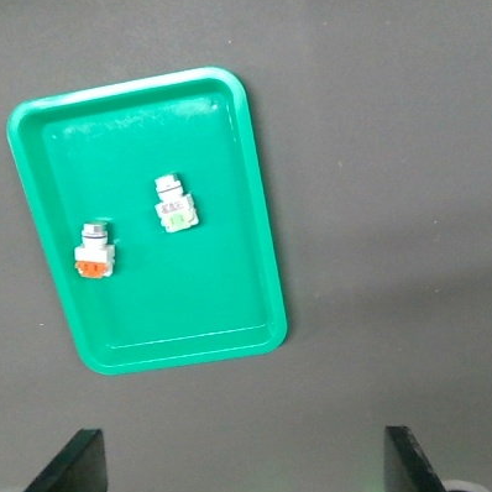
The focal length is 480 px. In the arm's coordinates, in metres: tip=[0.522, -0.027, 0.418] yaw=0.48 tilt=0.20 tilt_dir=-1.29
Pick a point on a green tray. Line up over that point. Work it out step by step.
Green tray: at (192, 297)
Where the gripper would land: (281, 230)
Offset right in the picture ~ -0.114 m
Offset up in the picture ~ -0.082 m
Picture right, in the arm's axes = (cos(yaw), sin(yaw)) = (cos(0.48), sin(0.48)) = (0.887, 0.462)
Picture up, in the arm's axes = (-sin(yaw), cos(yaw)) = (-0.462, 0.887)
Move = offset right * picture right + offset up * picture up = -0.114 * (0.887, 0.462) + (-0.082) * (-0.462, 0.887) = (-0.063, -0.125) m
Target = tip + move = (0.522, -0.027) + (-0.063, -0.125) = (0.459, -0.152) m
Length of the move = sqrt((-0.063)**2 + (-0.125)**2) = 0.140 m
Lined up already (within 0.02 m)? 0.140 >= 0.02, so no
